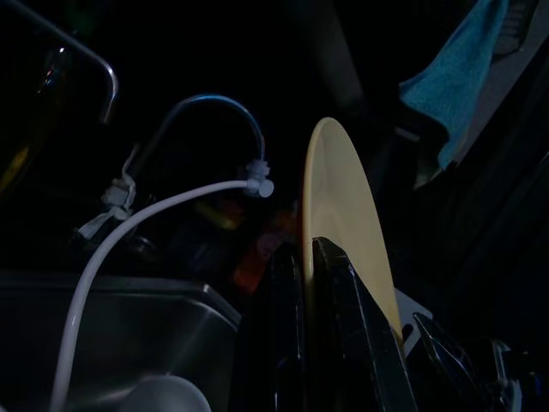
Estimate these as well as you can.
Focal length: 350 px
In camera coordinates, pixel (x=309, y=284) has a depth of 8.2 centimetres.
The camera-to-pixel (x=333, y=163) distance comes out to 18.9 centimetres.
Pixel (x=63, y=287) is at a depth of 43.1 centimetres.
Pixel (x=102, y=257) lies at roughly 33.9 centimetres from the camera.
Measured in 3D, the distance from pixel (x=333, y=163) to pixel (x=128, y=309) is 46.5 centimetres.
